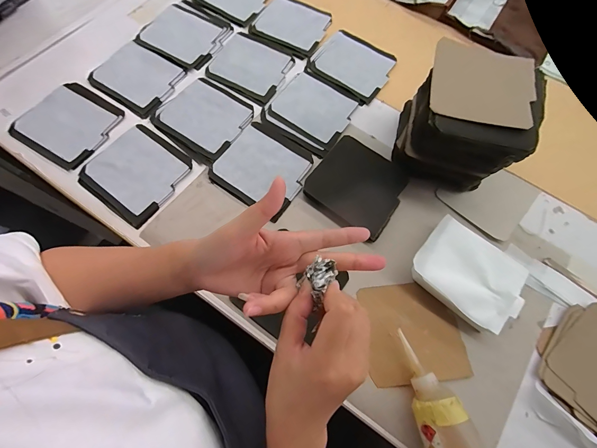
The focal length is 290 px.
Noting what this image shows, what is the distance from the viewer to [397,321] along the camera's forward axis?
40.8cm

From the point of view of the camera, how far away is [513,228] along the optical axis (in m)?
0.46

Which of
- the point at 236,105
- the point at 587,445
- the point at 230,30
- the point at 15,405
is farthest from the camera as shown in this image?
the point at 230,30

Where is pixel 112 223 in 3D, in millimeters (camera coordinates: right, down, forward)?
(-272, 0, 431)

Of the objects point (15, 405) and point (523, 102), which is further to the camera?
point (523, 102)

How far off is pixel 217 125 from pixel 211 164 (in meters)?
0.07

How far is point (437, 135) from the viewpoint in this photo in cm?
37.8

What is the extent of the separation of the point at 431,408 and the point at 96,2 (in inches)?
35.04

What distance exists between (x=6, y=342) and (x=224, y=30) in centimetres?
59.6

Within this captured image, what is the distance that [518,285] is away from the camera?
1.326 ft

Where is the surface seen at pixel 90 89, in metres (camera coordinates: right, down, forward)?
(-0.365, -0.235, 0.517)

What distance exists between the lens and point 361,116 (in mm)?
525

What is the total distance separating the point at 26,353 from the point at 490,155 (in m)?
0.50

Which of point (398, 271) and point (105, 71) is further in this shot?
point (105, 71)

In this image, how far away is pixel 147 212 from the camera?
17.34 inches

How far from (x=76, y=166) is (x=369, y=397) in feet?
1.80

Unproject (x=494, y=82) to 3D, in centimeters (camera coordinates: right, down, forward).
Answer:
(25.3, -18.2, 38.1)

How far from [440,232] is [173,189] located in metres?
0.40

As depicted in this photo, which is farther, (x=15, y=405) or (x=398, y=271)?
(x=398, y=271)

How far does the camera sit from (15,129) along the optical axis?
470 millimetres

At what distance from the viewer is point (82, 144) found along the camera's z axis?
468 millimetres

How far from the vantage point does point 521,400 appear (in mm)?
383

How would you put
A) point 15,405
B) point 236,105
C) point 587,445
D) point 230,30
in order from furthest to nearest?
point 230,30 > point 236,105 > point 587,445 > point 15,405
